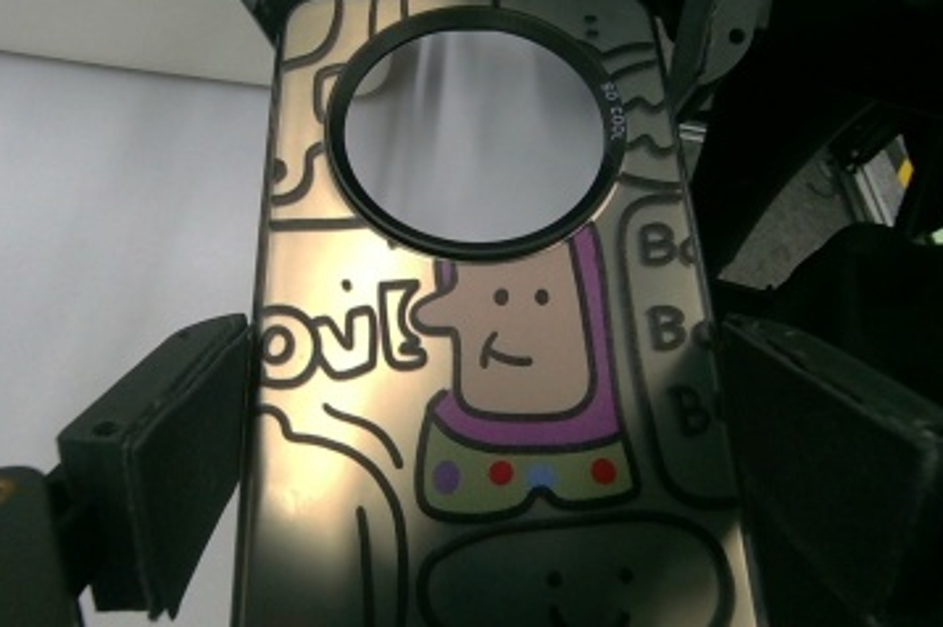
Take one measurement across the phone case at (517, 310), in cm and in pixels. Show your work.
Physical span ≈ 7.1 cm
Edges: (256, 310), (707, 310)
Span in the image = 707 - 256 = 451 px
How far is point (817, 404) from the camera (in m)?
0.069
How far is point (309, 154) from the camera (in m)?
0.099
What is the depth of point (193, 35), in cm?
25.0
